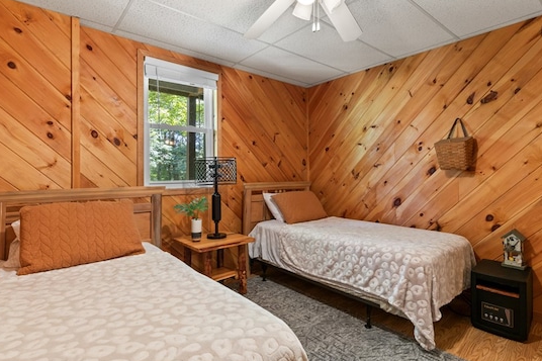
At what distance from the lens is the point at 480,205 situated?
2489 mm

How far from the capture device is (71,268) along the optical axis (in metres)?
1.76

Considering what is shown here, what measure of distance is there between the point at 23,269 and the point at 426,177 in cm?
315

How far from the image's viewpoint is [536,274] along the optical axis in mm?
2230

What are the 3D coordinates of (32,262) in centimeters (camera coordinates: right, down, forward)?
(-132, 45, 169)

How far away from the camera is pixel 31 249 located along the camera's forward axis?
1.71 metres

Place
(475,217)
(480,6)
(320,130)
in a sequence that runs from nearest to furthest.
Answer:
1. (480,6)
2. (475,217)
3. (320,130)

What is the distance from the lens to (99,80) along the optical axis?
2484mm

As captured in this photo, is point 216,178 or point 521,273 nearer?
point 521,273

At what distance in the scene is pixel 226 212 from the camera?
3.29 m

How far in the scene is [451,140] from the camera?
8.30ft

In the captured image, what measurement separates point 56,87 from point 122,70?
560mm

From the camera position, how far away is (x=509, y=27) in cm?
230

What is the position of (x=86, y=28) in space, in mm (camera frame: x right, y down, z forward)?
(-1524, -1259, 2406)

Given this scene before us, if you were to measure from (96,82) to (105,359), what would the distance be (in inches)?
90.5

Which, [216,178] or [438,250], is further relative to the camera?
[216,178]

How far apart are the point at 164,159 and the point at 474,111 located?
2922 mm

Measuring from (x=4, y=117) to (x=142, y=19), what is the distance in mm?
1188

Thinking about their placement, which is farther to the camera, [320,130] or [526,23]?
[320,130]

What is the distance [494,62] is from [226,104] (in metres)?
2.56

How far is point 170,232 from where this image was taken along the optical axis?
2.90 metres

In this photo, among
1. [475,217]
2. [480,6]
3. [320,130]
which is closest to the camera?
[480,6]

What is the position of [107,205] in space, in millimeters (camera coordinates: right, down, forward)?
(-1120, 170, 2054)
